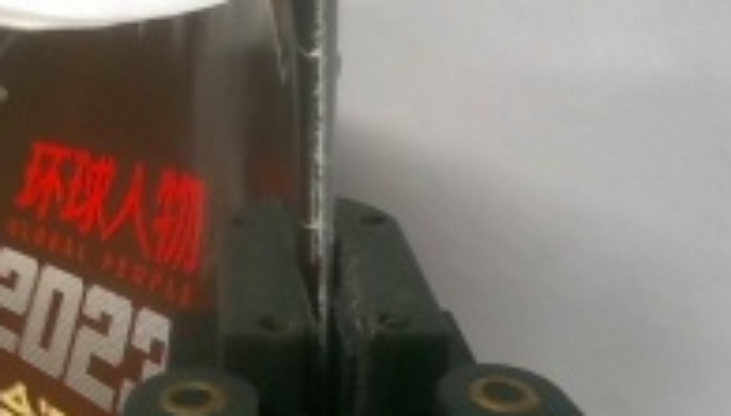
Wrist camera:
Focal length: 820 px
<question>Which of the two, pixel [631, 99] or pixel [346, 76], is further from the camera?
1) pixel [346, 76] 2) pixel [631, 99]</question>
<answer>1</answer>
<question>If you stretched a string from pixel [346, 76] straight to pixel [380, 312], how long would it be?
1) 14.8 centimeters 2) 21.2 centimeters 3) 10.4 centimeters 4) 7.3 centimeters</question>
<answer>3</answer>
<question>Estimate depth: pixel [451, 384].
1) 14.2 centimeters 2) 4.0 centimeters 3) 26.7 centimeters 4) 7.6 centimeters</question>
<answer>4</answer>
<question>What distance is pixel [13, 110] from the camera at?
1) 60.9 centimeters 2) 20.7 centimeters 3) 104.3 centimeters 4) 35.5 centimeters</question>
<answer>2</answer>
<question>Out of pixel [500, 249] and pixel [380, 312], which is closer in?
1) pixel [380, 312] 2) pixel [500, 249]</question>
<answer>1</answer>
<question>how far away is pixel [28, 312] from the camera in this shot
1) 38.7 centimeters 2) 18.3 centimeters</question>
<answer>2</answer>
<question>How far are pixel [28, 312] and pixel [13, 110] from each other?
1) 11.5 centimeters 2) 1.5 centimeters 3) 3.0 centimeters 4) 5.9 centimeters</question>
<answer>4</answer>
